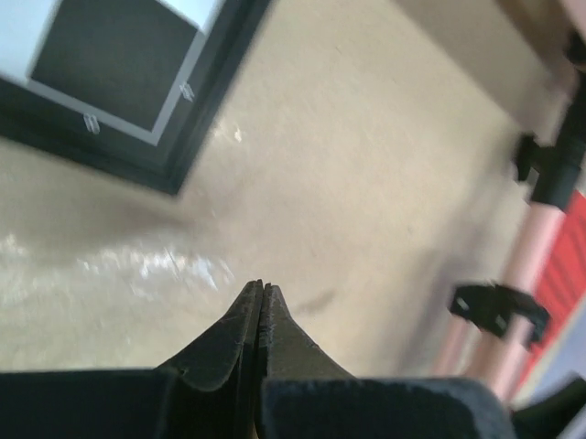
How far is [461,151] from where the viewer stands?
0.247 meters

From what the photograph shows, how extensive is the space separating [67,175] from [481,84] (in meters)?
0.220

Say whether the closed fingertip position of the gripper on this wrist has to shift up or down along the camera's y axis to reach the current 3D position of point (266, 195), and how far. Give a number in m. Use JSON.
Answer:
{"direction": "up", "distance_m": 0.036}

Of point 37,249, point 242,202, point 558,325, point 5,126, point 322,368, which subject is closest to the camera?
point 322,368

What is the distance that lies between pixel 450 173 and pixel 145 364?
0.673 ft

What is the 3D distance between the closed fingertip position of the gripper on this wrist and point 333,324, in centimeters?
11.1

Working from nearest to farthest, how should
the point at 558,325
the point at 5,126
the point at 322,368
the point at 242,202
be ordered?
the point at 322,368 < the point at 5,126 < the point at 242,202 < the point at 558,325

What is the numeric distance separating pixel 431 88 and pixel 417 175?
4.9 cm

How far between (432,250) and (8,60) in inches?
9.96

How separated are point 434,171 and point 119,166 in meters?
0.184

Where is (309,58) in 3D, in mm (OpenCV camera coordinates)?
(7, -66, 161)

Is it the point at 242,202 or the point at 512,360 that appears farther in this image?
the point at 512,360

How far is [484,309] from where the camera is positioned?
25.4 cm

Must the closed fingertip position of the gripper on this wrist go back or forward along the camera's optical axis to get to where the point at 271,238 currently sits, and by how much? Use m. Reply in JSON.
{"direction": "forward", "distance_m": 0.040}

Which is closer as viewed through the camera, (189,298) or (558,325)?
(189,298)

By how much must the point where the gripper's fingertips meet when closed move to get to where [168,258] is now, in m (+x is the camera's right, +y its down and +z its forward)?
(-0.040, -0.010, 0.013)

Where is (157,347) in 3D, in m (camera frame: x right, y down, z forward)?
(-0.062, 0.059, 0.177)

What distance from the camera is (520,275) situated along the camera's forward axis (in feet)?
0.818

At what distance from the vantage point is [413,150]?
220mm

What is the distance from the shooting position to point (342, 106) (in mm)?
180

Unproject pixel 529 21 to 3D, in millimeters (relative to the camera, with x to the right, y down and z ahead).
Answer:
(139, -116, 232)

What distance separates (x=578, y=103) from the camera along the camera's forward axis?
0.252 meters

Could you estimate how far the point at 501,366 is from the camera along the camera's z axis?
24.4cm

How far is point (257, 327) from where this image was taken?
0.313ft

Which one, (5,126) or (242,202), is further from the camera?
(242,202)

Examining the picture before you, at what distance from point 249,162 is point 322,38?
0.058 meters

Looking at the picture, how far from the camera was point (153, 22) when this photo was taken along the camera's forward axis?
4.17 inches
